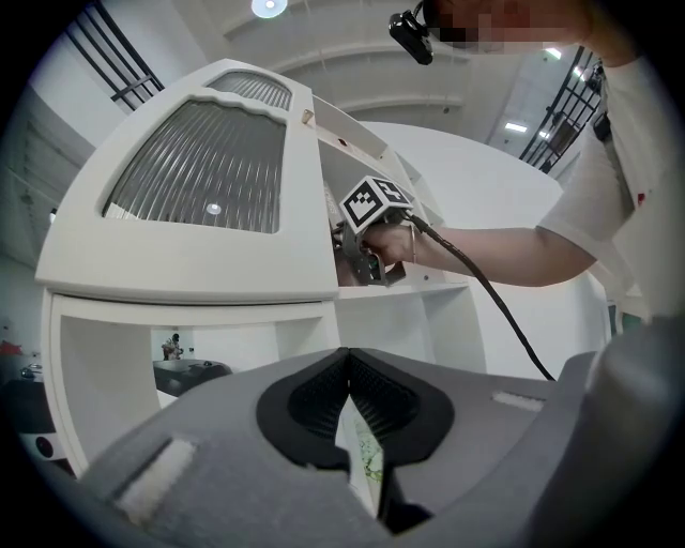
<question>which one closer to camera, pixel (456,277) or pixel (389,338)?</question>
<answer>pixel (456,277)</answer>
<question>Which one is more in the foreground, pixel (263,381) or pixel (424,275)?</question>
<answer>pixel (263,381)</answer>
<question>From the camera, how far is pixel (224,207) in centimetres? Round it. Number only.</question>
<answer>13</answer>
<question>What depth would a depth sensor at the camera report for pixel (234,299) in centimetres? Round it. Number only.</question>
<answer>11</answer>
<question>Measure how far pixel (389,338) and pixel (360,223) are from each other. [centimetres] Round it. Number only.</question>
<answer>69</answer>
